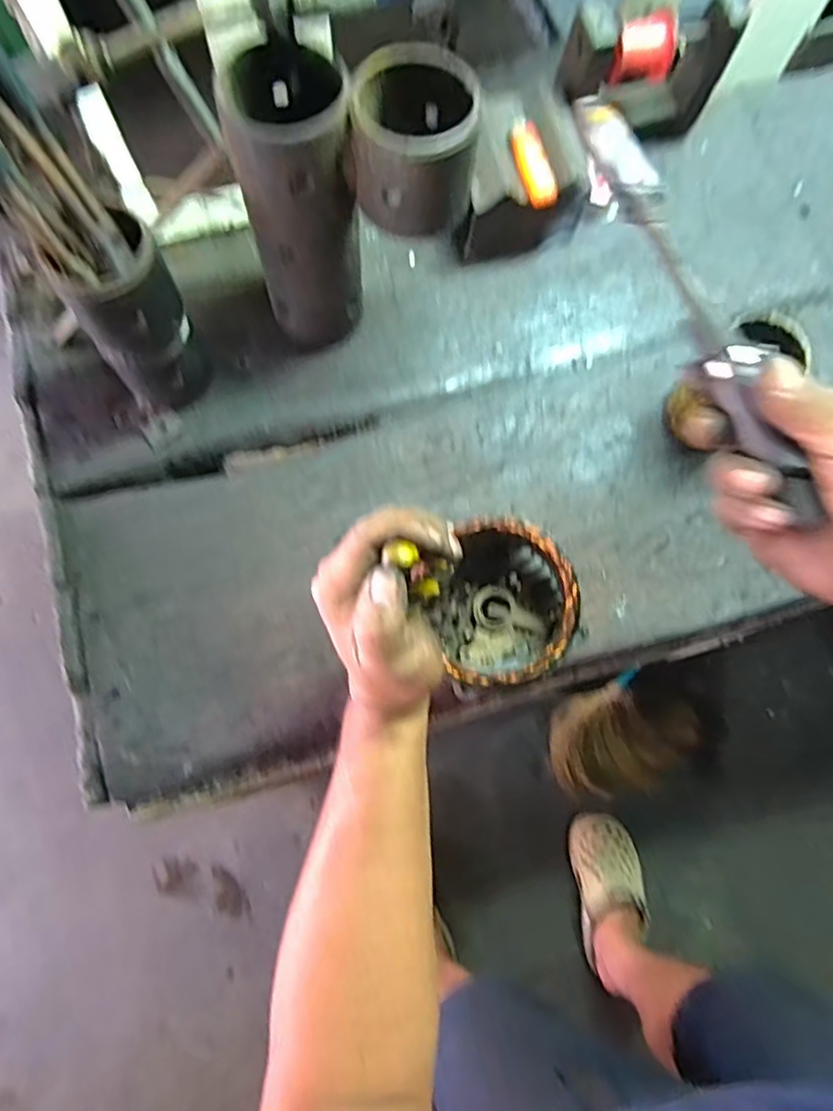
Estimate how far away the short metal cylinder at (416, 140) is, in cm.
44.5
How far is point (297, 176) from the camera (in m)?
0.472
